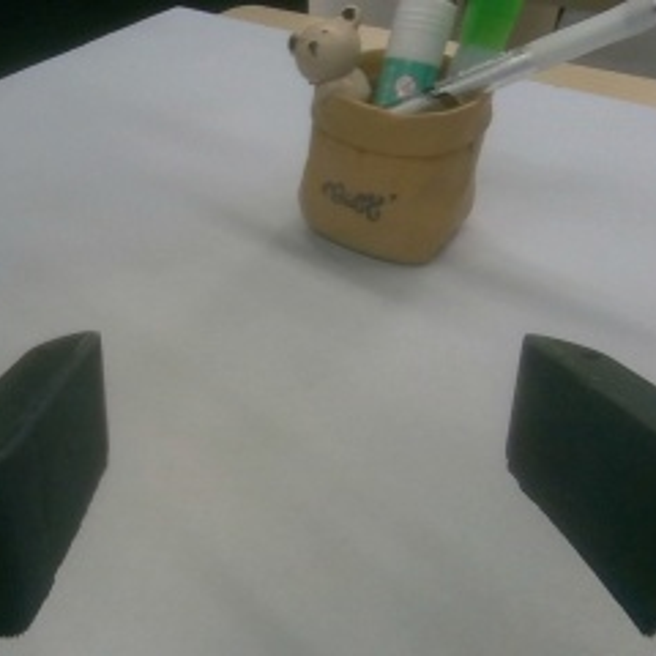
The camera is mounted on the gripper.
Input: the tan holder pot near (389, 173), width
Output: 0.076 m
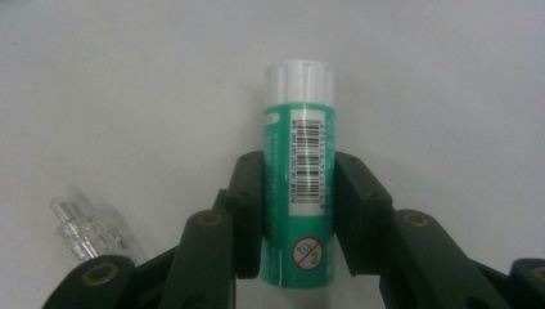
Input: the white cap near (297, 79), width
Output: 0.012 m
